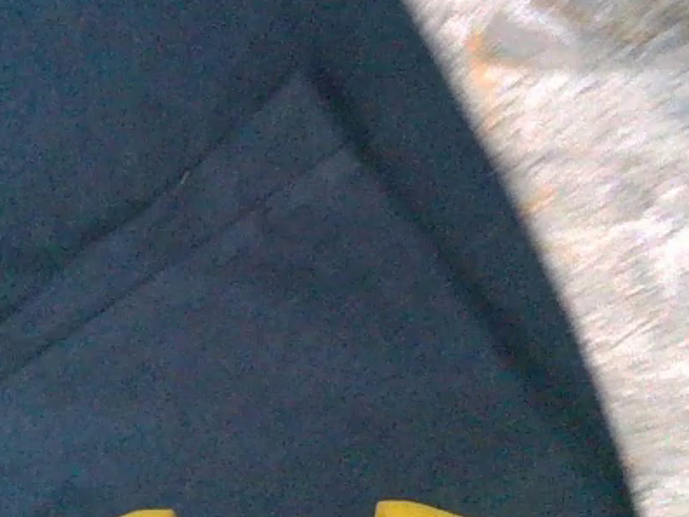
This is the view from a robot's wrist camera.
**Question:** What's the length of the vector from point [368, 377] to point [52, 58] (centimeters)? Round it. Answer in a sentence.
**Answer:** A straight line from point [368, 377] to point [52, 58] would be 12 cm long.

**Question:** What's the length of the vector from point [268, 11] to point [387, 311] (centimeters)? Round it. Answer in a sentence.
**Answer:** A straight line from point [268, 11] to point [387, 311] would be 8 cm long.

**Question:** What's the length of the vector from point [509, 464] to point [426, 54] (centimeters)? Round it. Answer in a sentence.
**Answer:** A straight line from point [509, 464] to point [426, 54] would be 10 cm long.

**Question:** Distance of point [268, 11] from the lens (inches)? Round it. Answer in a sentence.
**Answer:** The estimated depth of point [268, 11] from the camera is 6 in.

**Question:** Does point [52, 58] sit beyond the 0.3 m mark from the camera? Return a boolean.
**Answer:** false

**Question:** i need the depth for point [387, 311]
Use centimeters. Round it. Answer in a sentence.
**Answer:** Seen from the camera, point [387, 311] lies at a depth of 16 cm.

